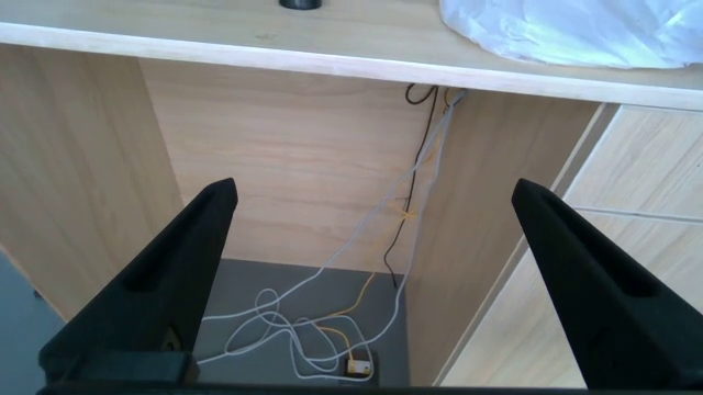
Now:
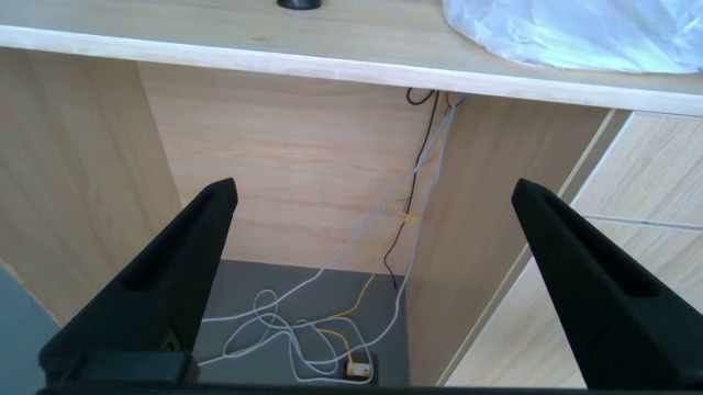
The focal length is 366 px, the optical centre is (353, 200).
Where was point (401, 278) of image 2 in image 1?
[401, 276]
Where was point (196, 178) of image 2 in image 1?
[198, 177]
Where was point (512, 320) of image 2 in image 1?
[509, 314]
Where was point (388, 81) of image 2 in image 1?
[385, 77]
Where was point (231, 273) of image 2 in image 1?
[232, 272]
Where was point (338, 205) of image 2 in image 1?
[339, 204]
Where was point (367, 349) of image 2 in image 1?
[367, 346]
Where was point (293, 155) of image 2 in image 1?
[294, 154]
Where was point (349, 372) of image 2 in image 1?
[350, 369]
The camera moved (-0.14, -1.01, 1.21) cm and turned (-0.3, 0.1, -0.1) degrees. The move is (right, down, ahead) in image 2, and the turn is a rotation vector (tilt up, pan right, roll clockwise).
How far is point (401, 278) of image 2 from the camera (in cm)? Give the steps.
In image 1: (401, 276)
Lens distortion: small
With the camera's turn undone = (401, 276) rotated by (0.3, -0.1, 0.1) degrees = (400, 274)
Disparity in y = 274 − 278 = -4 px, too small to triangulate
Estimated depth ≈ 129.7 cm
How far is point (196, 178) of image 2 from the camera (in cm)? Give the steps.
In image 1: (198, 177)
Lens distortion: small
With the camera's turn undone = (198, 177) rotated by (0.3, -0.1, 0.1) degrees = (197, 175)
Disparity in y = 175 − 178 = -3 px, too small to triangulate
Estimated depth ≈ 106.0 cm
